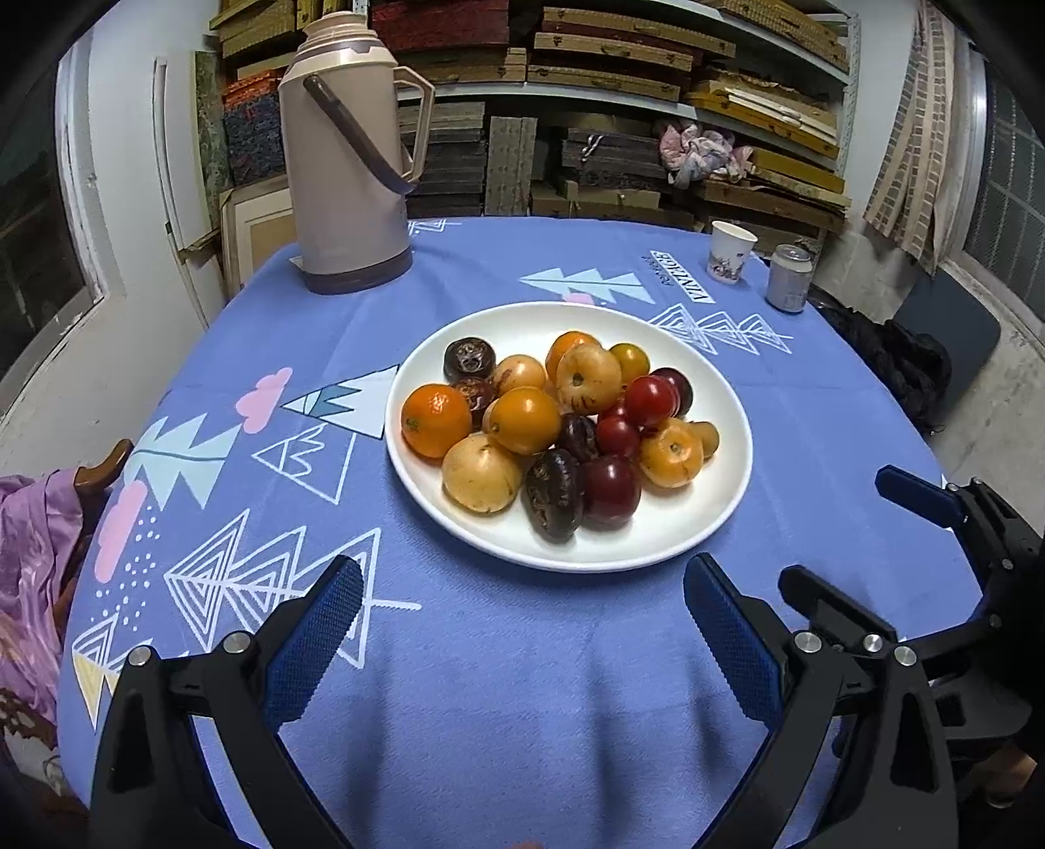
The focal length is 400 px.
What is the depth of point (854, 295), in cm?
121.0
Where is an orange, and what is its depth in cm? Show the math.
Pixel: (436, 420)
Edge pixels: (406, 446), (461, 393)
Apparent size = sqrt((461 - 406)^2 + (446 - 393)^2) = 76 px
Physical size ≈ 4.8 cm
Distance from the camera = focal length * physical size / apparent size = 400 * 4.8 / 76 = 25.3 cm
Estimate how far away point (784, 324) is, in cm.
45.4
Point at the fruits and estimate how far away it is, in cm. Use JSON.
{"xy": [562, 426], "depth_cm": 24.0}
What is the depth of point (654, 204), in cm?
124.4
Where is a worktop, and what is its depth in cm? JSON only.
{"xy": [524, 687], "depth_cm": 17.6}
